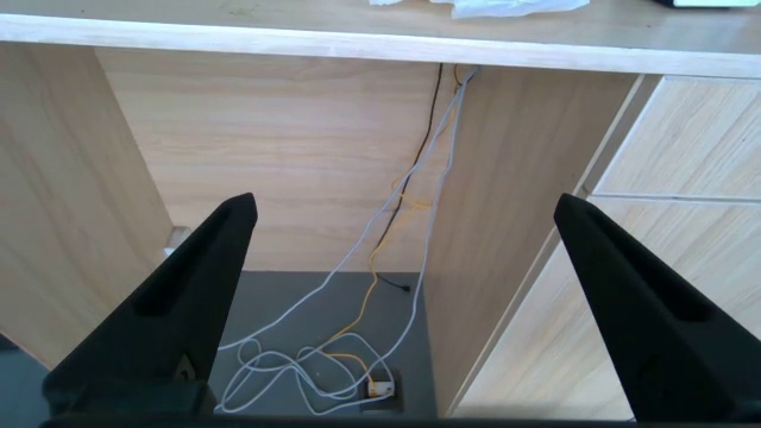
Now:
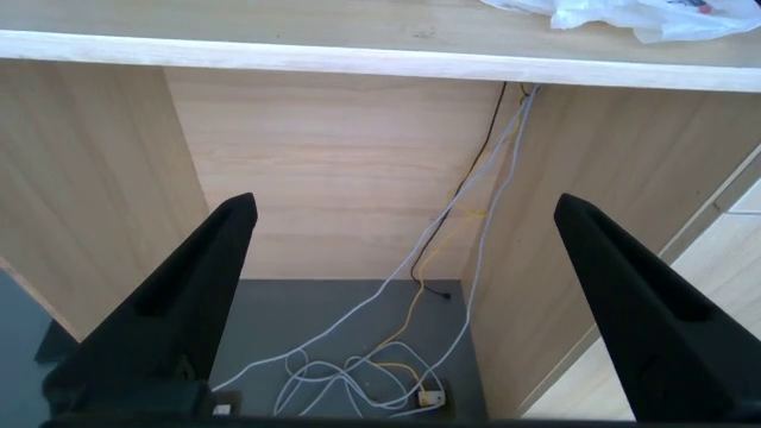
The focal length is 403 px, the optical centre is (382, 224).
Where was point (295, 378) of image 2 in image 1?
[246, 368]
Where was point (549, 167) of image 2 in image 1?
[479, 155]
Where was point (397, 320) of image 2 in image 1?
[354, 312]
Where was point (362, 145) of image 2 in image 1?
[305, 135]
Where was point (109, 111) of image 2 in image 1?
[25, 95]
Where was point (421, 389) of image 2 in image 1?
[369, 379]
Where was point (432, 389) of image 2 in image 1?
[382, 380]
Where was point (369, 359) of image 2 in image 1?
[321, 350]
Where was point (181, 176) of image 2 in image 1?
[123, 164]
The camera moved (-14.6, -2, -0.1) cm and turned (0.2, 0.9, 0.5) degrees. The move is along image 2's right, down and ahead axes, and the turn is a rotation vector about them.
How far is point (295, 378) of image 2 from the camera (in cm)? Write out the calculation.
Same point in image 1: (246, 368)
Lens distortion: small
With the camera's turn undone = (246, 368) rotated by (-0.2, -0.9, -0.5) degrees = (240, 372)
Shift in x = 240 − 295 = -55 px
Pixels from centre = 240 − 382 = -142 px
Depth = (focal length × move right − pixels from centre × move ahead) ÷ shift = (403 × (-14.6) − (-142) × (-0.1)) ÷ (-55) = (-5883.8 − 14.2) ÷ (-55) = -5898 ÷ (-55) = 107.2 cm
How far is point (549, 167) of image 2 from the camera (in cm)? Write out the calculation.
Same point in image 1: (479, 155)
Lens distortion: small
With the camera's turn undone = (479, 155) rotated by (-0.2, -0.9, -0.5) degrees = (472, 156)
Shift in x = 472 − 549 = -77 px
Pixels from centre = 472 − 382 = 90 px
Depth = (focal length × move right − pixels from centre × move ahead) ÷ shift = (403 × (-14.6) − 90 × (-0.1)) ÷ (-77) = (-5883.8 − (-9)) ÷ (-77) = -5874.8 ÷ (-77) = 76.3 cm
